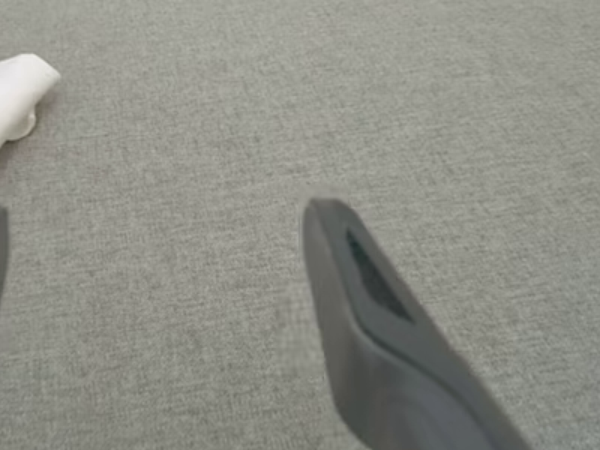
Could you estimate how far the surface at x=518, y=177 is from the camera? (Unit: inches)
10 inches
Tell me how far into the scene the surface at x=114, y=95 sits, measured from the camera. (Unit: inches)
11 inches
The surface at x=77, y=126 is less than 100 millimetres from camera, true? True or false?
false
